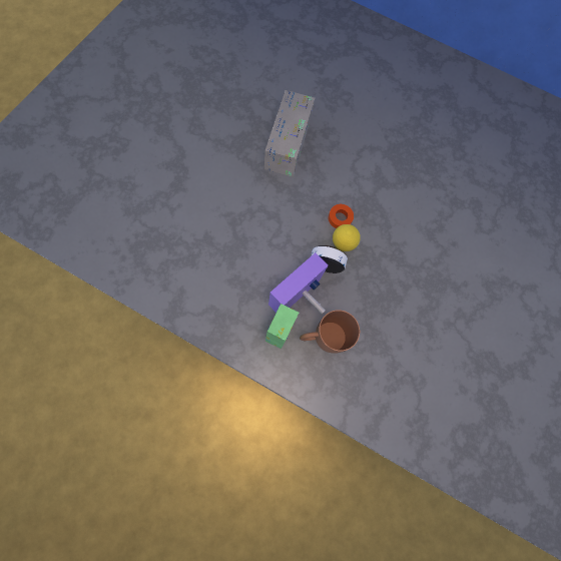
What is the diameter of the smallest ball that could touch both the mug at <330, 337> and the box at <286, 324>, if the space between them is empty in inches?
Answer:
1.0 inches
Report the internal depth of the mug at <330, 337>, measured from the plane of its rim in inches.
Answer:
3.7 inches
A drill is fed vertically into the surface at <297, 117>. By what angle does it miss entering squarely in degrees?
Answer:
0°
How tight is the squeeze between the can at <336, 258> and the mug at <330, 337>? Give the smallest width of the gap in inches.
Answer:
4.3 inches
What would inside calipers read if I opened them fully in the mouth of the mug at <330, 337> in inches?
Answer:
3.2 inches
